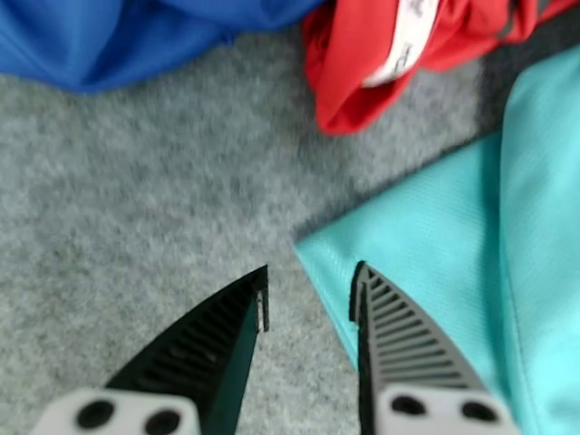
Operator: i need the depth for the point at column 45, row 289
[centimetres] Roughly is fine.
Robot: I'd say 16 cm.
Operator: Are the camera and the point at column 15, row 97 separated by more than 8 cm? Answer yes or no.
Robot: yes
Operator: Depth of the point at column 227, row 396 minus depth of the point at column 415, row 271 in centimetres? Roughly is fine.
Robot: Depth difference is -8 cm.
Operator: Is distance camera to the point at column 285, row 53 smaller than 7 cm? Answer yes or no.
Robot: no
